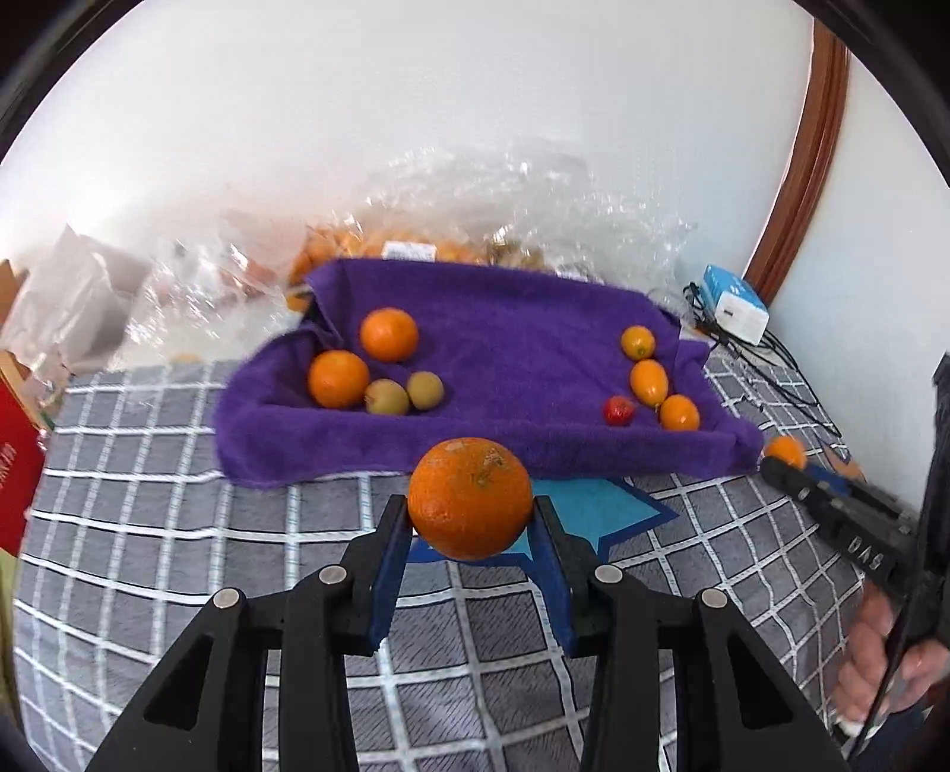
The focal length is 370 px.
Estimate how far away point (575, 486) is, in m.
0.222
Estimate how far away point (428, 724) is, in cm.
11.6
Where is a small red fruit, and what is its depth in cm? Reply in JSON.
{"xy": [618, 408], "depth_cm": 24.9}
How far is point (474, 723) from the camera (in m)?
0.118
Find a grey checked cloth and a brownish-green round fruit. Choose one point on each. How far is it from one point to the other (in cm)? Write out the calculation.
Grey checked cloth: pixel (173, 518), depth ≈ 15.9 cm
Brownish-green round fruit: pixel (384, 398), depth ≈ 21.5 cm
Offset in the image plane ≈ 14.7 cm
Depth offset = 21.5 - 15.9 = 5.6 cm
Distance = sqrt(offset in the image plane^2 + depth offset^2) = sqrt(14.7^2 + 5.6^2) = 15.7 cm
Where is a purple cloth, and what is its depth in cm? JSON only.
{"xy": [529, 360], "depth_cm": 29.6}
